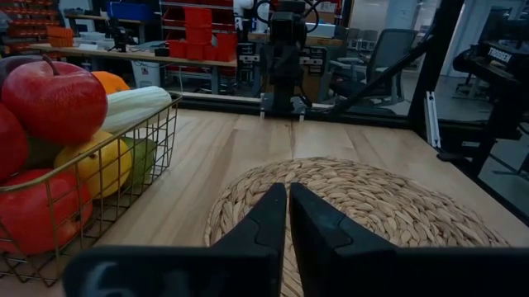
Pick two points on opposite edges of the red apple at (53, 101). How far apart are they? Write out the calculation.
Physical span ≈ 7.3 cm
Endpoints: (41, 137), (67, 64)
Span in the image = √((67 - 41)² + (137 - 64)²) = 77 px
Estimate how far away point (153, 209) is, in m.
0.348
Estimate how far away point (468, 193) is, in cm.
45.1
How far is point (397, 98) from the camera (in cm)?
279.8
